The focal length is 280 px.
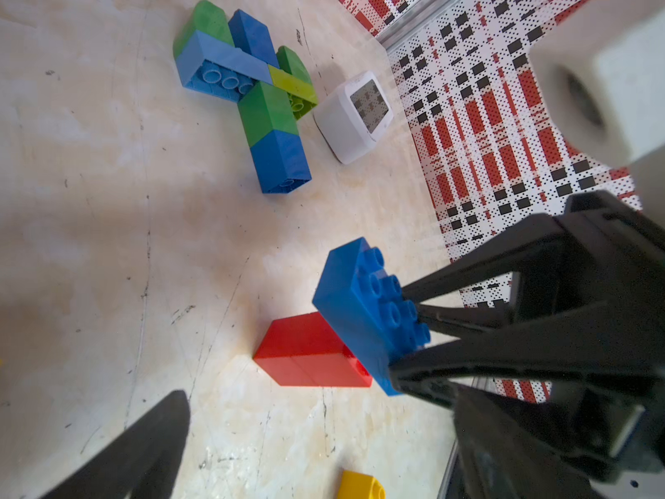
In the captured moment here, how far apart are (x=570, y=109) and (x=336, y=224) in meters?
0.24

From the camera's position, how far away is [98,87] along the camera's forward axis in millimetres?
153

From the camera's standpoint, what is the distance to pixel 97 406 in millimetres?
122

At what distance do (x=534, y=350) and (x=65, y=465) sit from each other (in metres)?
0.18

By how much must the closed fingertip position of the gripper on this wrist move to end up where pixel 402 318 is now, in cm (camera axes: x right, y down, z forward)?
(3.5, -2.1, 2.9)

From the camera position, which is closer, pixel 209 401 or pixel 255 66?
pixel 209 401

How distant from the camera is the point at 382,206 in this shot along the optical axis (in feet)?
1.39

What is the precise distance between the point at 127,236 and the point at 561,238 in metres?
0.20

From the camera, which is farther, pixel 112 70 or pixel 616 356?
pixel 112 70

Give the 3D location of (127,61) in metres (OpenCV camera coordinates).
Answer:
(-0.129, -0.111, 0.170)

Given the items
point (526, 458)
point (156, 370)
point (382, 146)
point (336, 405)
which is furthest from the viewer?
point (382, 146)

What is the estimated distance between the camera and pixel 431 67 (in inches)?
26.16

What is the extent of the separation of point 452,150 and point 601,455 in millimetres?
656

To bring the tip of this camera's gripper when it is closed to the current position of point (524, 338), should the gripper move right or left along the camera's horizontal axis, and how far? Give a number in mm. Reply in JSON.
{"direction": "right", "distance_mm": 65}

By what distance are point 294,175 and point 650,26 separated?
19.3cm

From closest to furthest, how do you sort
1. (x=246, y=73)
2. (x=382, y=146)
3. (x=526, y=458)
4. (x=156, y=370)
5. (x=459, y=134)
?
(x=526, y=458) → (x=156, y=370) → (x=246, y=73) → (x=382, y=146) → (x=459, y=134)

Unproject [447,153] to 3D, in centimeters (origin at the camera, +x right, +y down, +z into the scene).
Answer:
(26.8, -21.0, 66.5)

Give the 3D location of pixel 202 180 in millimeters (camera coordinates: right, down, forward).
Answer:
(-91, -45, 192)

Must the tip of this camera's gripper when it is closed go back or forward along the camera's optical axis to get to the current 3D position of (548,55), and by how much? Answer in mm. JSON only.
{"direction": "back", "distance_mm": 24}

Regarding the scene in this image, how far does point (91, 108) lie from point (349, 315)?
0.571 feet

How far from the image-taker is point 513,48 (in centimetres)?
57.6

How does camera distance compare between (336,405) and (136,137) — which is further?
(336,405)

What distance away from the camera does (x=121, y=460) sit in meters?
0.06

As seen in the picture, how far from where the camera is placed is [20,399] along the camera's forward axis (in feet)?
0.34

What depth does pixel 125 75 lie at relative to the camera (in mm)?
166

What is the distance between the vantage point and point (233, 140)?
0.22 m

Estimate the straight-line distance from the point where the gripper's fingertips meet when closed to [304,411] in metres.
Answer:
0.14
